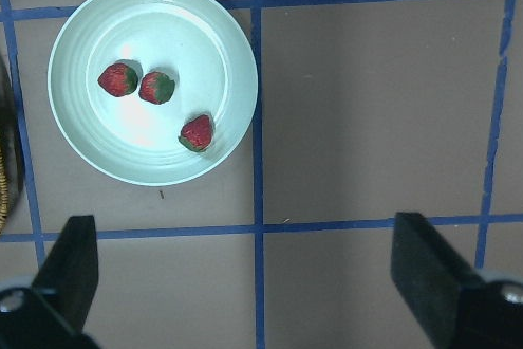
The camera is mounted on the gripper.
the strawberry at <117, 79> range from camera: 45.3 centimeters.
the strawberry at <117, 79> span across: 3.2 centimeters.
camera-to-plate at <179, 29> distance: 46.9 centimeters.
